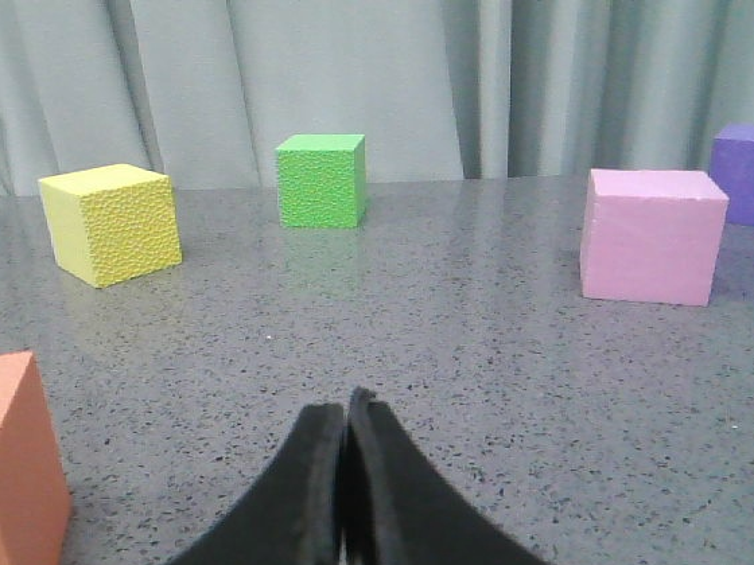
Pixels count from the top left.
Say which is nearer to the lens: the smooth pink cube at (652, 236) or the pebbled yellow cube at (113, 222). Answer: smooth pink cube
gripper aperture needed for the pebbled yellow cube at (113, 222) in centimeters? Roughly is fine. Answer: 8
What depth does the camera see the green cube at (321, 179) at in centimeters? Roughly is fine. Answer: 49
